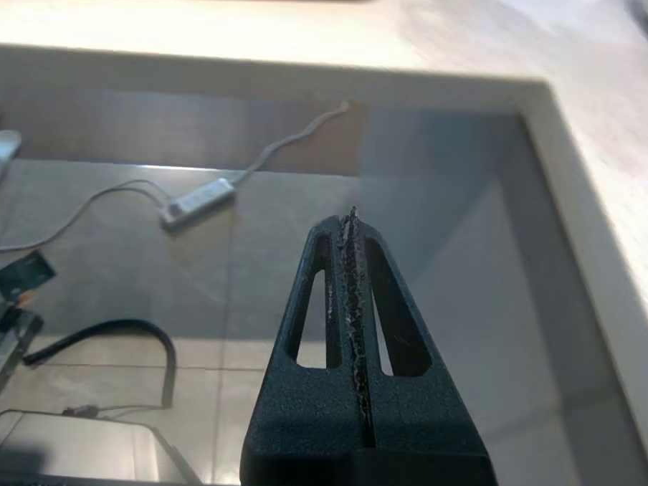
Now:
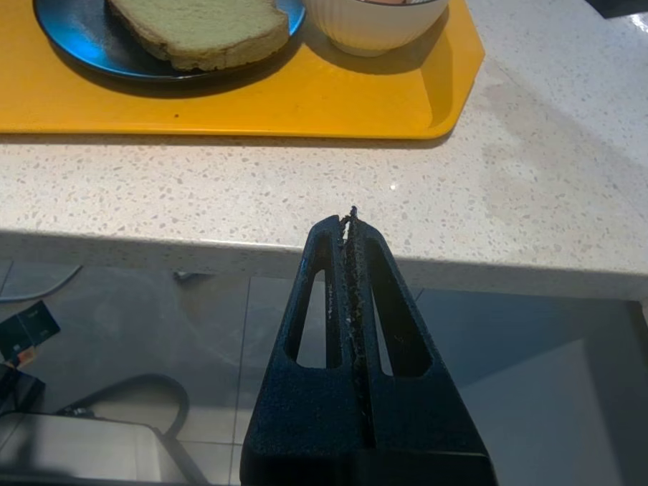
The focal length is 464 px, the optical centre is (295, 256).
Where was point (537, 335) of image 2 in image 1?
[469, 196]
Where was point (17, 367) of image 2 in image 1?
[17, 306]
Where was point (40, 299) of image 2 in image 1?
[36, 248]
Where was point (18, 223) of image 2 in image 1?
[42, 40]
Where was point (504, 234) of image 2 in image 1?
[413, 52]
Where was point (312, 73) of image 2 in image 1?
out of view
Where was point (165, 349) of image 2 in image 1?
[156, 289]
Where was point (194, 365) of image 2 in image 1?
[183, 303]
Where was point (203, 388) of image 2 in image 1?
[192, 322]
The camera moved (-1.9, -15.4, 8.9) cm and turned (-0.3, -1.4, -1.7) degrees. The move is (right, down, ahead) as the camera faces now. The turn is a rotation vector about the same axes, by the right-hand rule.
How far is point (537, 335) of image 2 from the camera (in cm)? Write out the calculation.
Same point in image 1: (469, 196)
Lens distortion: small
Corrected for the turn = (469, 196) rotated by (0.3, 1.4, 1.7) degrees = (484, 198)
Disparity in y = 198 − 335 = -137 px
Pixels from centre = 198 − 256 = -58 px
Depth = (focal length × move down − pixels from centre × move ahead) ÷ disparity = (464 × (-15.4) − (-58) × 8.9) ÷ (-137) = (-7145.6 − (-516.2)) ÷ (-137) = -6629.4 ÷ (-137) = 48.4 cm
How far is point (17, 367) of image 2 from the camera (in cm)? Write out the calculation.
Same point in image 1: (17, 306)
Lens distortion: small
Corrected for the turn = (17, 306) rotated by (0.3, 1.4, 1.7) degrees = (31, 295)
Disparity in y = 295 − 367 = -72 px
Pixels from centre = 295 − 256 = 39 px
Depth = (focal length × move down − pixels from centre × move ahead) ÷ disparity = (464 × (-15.4) − 39 × 8.9) ÷ (-72) = (-7145.6 − 347.1) ÷ (-72) = -7492.7 ÷ (-72) = 104.1 cm
